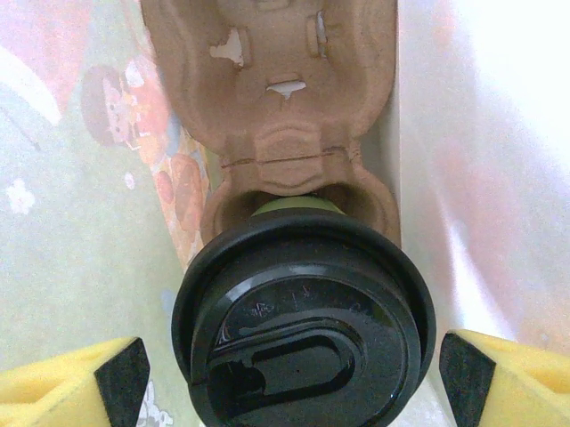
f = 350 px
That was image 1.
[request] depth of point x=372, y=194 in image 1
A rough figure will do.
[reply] Maybe 18 centimeters.
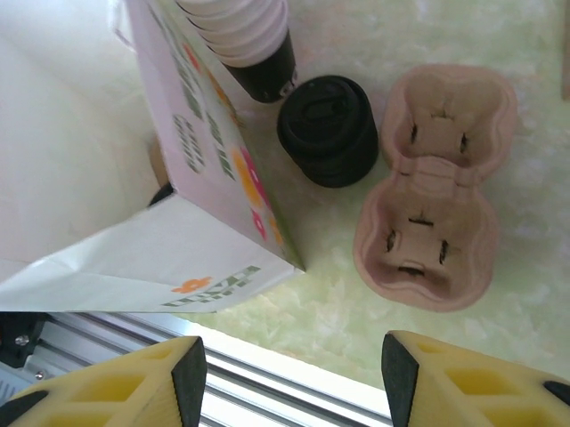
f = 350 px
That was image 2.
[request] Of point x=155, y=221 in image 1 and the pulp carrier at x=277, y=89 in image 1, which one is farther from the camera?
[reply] Farther: the pulp carrier at x=277, y=89 in image 1
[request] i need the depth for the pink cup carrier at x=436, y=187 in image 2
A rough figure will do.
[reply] I'd estimate 28 centimeters.
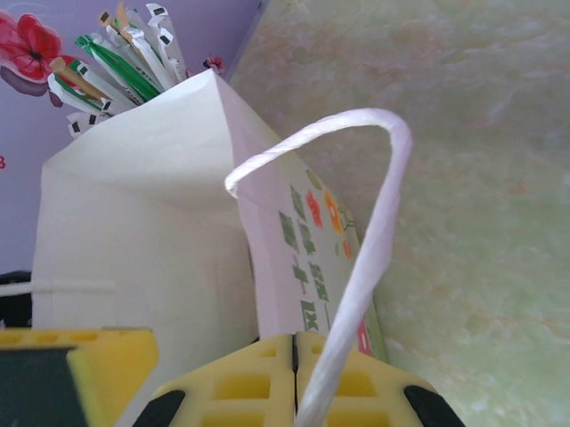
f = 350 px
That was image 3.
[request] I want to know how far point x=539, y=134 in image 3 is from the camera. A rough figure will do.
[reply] The depth is 33 centimeters.
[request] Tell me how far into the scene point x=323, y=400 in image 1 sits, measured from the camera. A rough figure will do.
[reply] Roughly 11 centimeters from the viewpoint.
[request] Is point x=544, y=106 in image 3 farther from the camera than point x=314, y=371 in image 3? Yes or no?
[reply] yes
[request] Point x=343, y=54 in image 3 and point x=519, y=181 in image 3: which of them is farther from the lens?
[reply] Farther: point x=343, y=54 in image 3
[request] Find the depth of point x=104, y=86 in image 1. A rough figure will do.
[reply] It's roughly 12 centimeters from the lens.
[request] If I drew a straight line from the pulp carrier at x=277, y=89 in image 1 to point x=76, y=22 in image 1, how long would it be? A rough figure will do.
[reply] It's about 10 centimeters.
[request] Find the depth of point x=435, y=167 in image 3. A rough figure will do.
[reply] Close to 37 centimeters.
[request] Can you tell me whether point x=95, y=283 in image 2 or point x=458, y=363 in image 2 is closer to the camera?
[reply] Should be point x=458, y=363 in image 2.
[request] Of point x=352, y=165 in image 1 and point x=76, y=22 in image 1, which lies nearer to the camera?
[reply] Pretty sure it's point x=76, y=22 in image 1.
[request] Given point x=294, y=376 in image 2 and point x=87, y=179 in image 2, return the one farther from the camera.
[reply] Farther: point x=294, y=376 in image 2
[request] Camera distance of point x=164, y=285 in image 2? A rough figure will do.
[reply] It's 19 centimeters away.
